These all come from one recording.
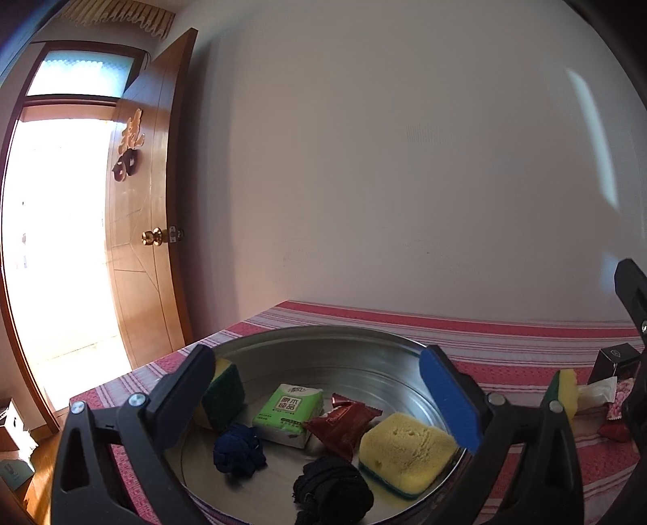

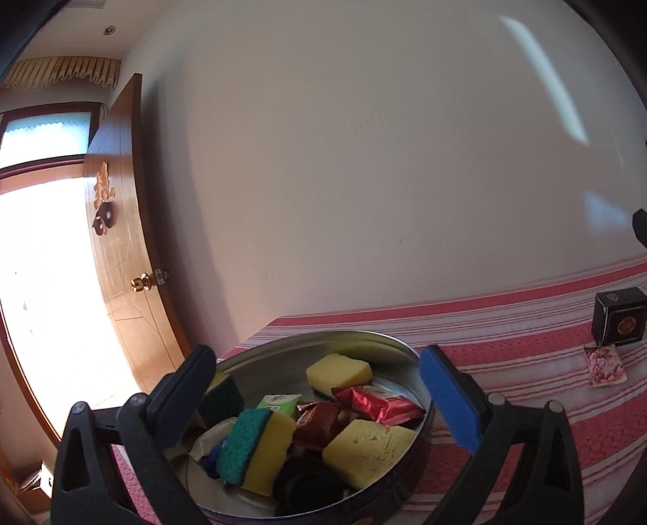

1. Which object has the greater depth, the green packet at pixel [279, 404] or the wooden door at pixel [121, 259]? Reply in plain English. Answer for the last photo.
The wooden door.
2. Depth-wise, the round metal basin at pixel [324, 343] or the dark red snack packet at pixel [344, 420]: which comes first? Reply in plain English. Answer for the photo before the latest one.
It's the dark red snack packet.
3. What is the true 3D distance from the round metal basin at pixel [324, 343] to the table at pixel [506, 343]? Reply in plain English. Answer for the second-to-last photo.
321 mm or so.
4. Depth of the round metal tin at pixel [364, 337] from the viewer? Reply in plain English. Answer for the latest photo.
I'd say 285 mm.
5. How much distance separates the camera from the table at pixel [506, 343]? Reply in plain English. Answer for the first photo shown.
I'd say 324 mm.
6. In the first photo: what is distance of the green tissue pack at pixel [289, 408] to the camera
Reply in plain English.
Its depth is about 204 mm.
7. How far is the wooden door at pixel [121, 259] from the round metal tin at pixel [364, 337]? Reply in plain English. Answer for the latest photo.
Somewhere around 1034 mm.
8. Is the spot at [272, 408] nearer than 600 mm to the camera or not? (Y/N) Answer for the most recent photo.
Y
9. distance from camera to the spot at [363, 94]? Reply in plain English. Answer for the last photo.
Roughly 436 mm.
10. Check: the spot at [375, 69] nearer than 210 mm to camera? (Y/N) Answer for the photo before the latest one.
N
